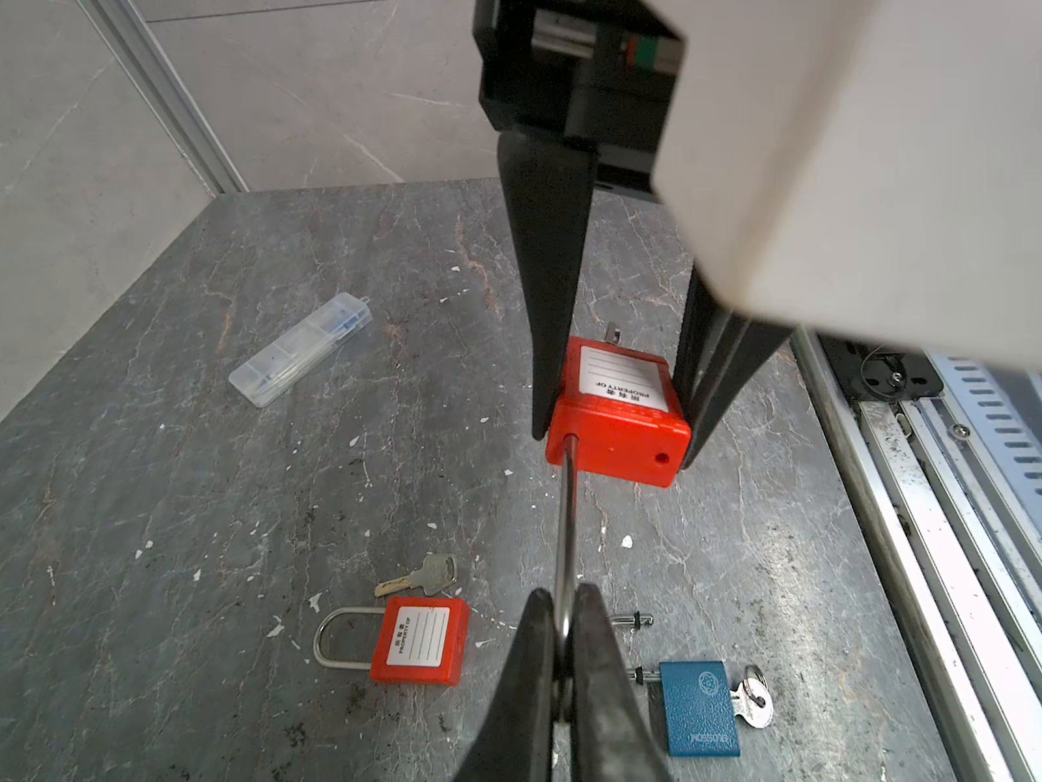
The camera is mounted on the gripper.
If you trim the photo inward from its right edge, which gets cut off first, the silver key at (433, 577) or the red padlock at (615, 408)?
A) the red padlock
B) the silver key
A
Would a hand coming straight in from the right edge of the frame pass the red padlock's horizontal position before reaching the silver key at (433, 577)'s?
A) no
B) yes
B
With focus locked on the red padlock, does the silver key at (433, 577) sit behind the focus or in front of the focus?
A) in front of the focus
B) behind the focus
B
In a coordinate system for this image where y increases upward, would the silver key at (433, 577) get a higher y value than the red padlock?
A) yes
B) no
B
